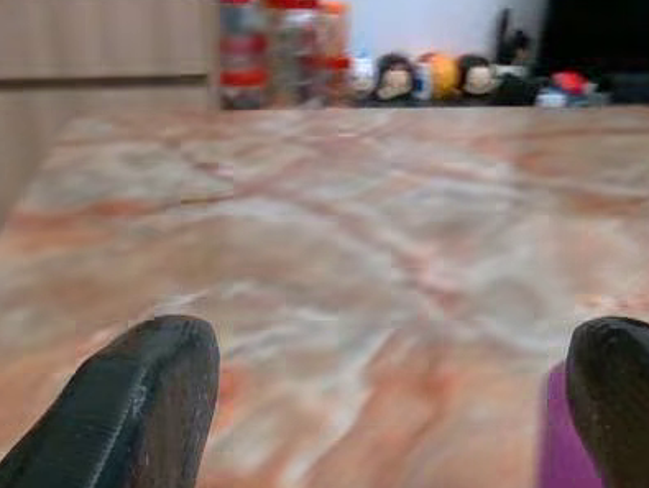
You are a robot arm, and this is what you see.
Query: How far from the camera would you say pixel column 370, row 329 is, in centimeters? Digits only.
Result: 41.0
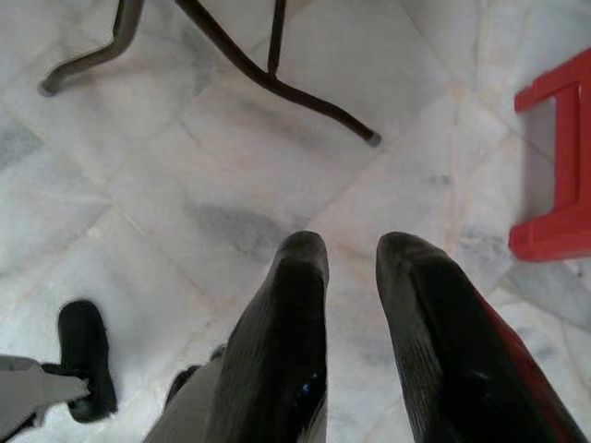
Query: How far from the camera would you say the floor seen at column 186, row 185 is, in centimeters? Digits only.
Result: 68.2
